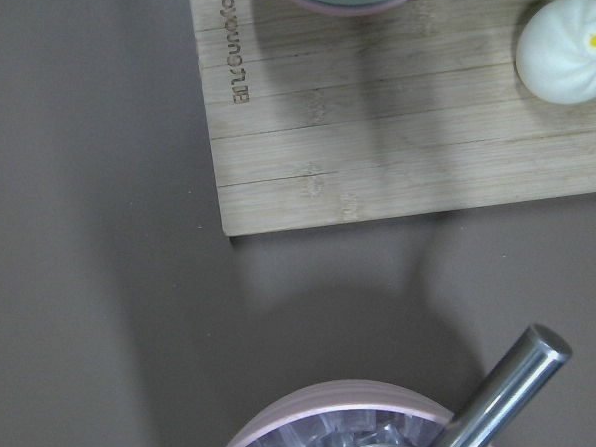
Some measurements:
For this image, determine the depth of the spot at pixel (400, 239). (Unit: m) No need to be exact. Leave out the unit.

0.32

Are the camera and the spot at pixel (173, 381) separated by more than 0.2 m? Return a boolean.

True

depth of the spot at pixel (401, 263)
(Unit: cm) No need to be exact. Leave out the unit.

32

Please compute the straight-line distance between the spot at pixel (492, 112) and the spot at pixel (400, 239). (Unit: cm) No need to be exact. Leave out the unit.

10

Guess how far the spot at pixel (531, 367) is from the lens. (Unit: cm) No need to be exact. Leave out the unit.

19

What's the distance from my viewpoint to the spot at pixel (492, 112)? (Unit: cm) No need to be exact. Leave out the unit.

29

